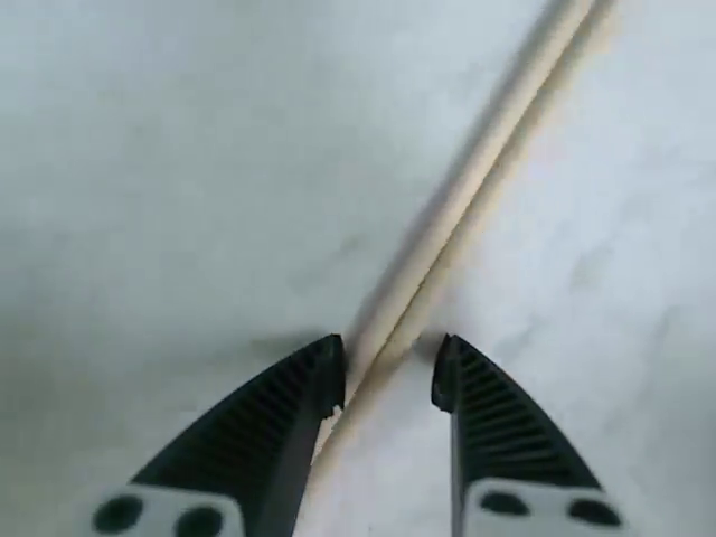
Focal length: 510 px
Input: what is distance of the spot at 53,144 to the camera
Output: 136 mm
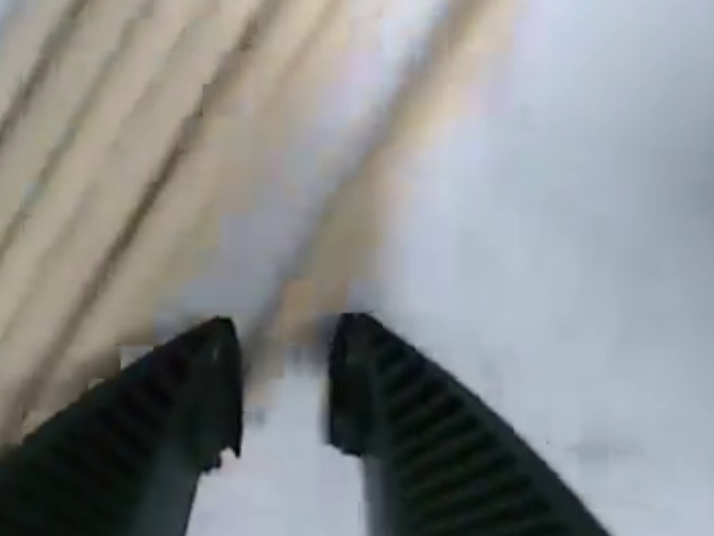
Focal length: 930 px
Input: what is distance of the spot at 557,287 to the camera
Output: 134 mm
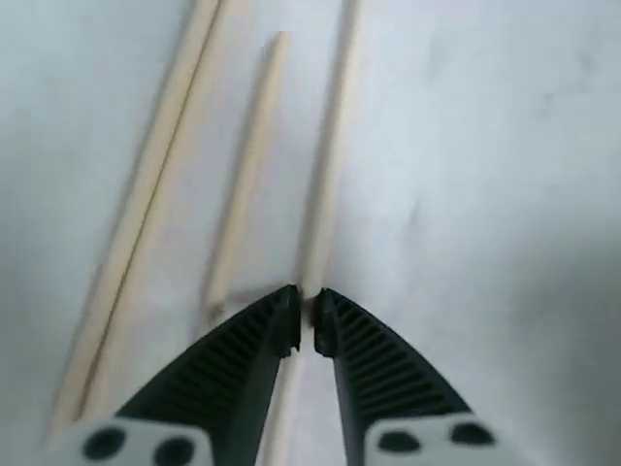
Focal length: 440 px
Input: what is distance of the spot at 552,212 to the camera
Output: 143 mm
